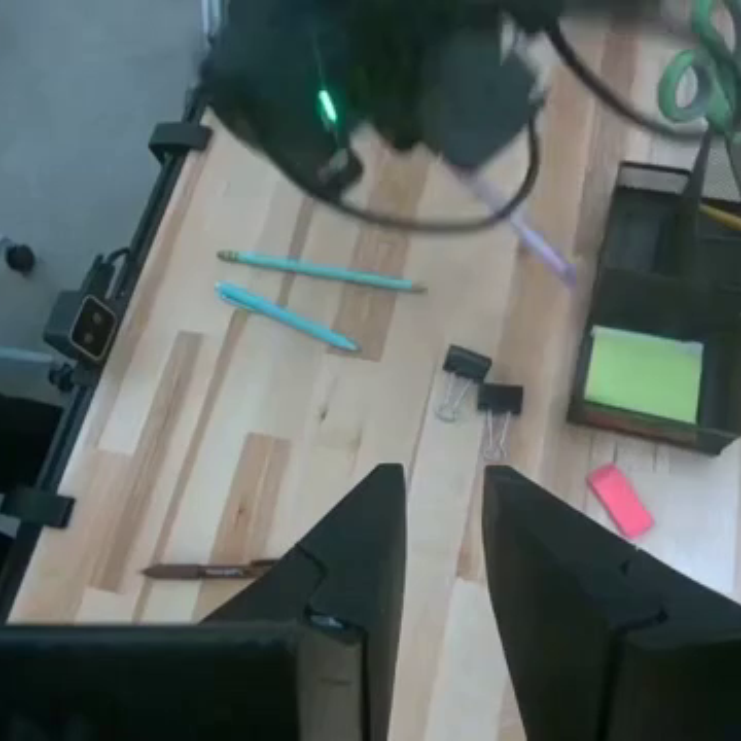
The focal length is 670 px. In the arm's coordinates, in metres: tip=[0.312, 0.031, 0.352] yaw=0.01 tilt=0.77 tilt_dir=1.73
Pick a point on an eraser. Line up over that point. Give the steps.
Eraser: at (610, 482)
Where the gripper would land: (472, 616)
Error right in the image ≈ 0.099 m
Error up in the image ≈ 0.086 m
Image right, in the arm's axes = (cos(yaw), sin(yaw)) = (cos(0.01), sin(0.01)) = (1.000, 0.010)
Image up, in the arm's axes = (-sin(yaw), cos(yaw)) = (-0.010, 1.000)
Move = error right × image right + error up × image up = 0.099 × (1.000, 0.010) + 0.086 × (-0.010, 1.000) = (0.098, 0.087) m
New position = tip + move = (0.312, 0.031) + (0.098, 0.087) = (0.410, 0.118) m
Distance to move = √(0.098² + 0.087²) = 0.131 m
Lined up already (within 0.02 m)? 0.131 ≥ 0.02, so no
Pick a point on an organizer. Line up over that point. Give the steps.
Organizer: at (682, 268)
Where the gripper would land: (472, 616)
Error right in the image ≈ 0.164 m
Error up in the image ≈ 0.236 m
Image right, in the arm's axes = (cos(yaw), sin(yaw)) = (cos(0.01), sin(0.01)) = (1.000, 0.010)
Image up, in the arm's axes = (-sin(yaw), cos(yaw)) = (-0.010, 1.000)
Move = error right × image right + error up × image up = 0.164 × (1.000, 0.010) + 0.236 × (-0.010, 1.000) = (0.162, 0.238) m
New position = tip + move = (0.312, 0.031) + (0.162, 0.238) = (0.474, 0.269) m
Distance to move = √(0.162² + 0.238²) = 0.288 m
Lined up already (within 0.02 m)? 0.288 ≥ 0.02, so no
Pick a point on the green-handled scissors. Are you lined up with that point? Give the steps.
Green-handled scissors: at (715, 62)
Where the gripper would land: (472, 616)
Error right in the image ≈ 0.162 m
Error up in the image ≈ 0.303 m
Image right, in the arm's axes = (cos(yaw), sin(yaw)) = (cos(0.01), sin(0.01)) = (1.000, 0.010)
Image up, in the arm's axes = (-sin(yaw), cos(yaw)) = (-0.010, 1.000)
Move = error right × image right + error up × image up = 0.162 × (1.000, 0.010) + 0.303 × (-0.010, 1.000) = (0.159, 0.305) m
New position = tip + move = (0.312, 0.031) + (0.159, 0.305) = (0.471, 0.336) m
Distance to move = √(0.159² + 0.305²) = 0.344 m
Lined up (within 0.02 m)? 0.344 ≥ 0.02, so no
